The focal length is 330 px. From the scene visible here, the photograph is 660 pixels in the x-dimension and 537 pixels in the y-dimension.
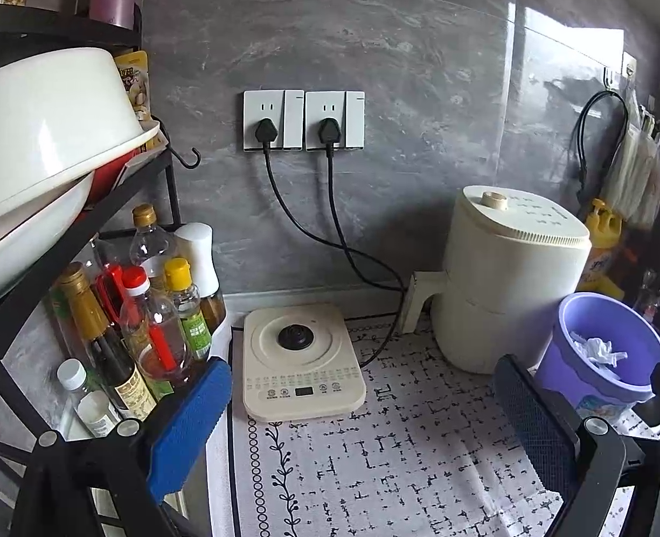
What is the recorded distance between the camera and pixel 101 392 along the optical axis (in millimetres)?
339

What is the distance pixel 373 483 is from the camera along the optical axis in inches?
13.26

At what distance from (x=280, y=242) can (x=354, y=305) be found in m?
0.179

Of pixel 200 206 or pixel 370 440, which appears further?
pixel 200 206

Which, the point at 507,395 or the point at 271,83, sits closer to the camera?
the point at 507,395

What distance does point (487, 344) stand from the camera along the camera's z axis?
0.436 meters

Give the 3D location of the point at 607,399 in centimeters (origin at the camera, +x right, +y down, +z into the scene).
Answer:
(30.8, 15.1, 25.4)

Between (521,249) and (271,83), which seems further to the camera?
(271,83)

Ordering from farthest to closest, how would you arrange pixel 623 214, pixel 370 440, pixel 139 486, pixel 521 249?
pixel 623 214
pixel 370 440
pixel 521 249
pixel 139 486

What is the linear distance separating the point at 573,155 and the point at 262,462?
792 mm

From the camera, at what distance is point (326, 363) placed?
475 mm

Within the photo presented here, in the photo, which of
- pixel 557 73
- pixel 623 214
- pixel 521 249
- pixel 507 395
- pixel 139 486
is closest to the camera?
pixel 139 486

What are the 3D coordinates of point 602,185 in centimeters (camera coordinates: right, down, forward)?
(63.8, -20.0, 57.1)

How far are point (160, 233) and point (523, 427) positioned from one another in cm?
47.3

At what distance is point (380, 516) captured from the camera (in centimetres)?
29.9

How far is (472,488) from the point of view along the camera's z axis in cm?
31.4

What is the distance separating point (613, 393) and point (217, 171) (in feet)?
1.946

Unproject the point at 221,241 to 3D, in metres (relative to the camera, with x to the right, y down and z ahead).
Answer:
(-0.177, -0.043, 0.521)

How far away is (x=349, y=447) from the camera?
383 millimetres

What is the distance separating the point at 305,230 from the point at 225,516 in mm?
423

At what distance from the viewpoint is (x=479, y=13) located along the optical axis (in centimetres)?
37.6

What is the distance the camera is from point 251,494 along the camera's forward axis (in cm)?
32.1

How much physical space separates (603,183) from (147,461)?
88.1 centimetres
